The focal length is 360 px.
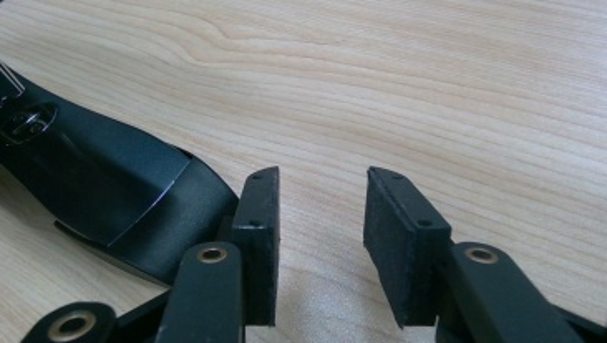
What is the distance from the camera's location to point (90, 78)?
19.8cm

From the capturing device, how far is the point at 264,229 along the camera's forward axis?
7.1cm

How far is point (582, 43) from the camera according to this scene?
18.0 centimetres

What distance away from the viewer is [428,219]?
74 millimetres

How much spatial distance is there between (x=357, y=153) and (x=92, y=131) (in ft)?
0.365

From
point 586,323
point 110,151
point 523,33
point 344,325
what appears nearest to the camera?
point 586,323

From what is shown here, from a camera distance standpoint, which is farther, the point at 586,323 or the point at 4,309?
the point at 4,309

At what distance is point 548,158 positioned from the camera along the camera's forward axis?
14.1cm

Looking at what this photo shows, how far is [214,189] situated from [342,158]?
54 mm

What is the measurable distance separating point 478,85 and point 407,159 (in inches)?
2.26

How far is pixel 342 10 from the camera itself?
21.7cm

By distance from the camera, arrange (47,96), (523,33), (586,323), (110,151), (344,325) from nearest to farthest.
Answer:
(586,323), (344,325), (110,151), (47,96), (523,33)

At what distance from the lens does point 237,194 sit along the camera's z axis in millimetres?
136

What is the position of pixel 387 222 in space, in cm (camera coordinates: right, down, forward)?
(1.9, 1.2, 8.4)

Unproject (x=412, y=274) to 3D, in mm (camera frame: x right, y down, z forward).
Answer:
(22, 21, 73)

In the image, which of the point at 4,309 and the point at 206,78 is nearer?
the point at 4,309

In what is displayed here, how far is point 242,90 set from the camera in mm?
180

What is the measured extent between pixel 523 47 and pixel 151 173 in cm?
18.4

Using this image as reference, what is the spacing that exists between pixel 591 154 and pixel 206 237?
5.80 inches

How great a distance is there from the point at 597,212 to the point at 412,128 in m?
0.070

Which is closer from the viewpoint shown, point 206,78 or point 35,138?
point 35,138

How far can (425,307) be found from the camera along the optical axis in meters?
0.076

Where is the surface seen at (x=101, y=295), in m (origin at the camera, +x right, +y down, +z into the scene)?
(-0.070, 0.043, 0.121)
